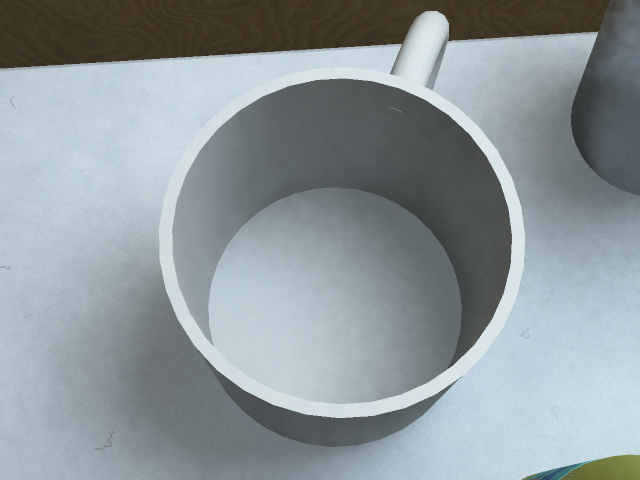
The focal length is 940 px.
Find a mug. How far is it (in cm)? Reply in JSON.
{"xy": [343, 246], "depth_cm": 29.7}
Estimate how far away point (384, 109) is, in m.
0.241
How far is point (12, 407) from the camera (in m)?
0.286
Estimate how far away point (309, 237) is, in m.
0.297
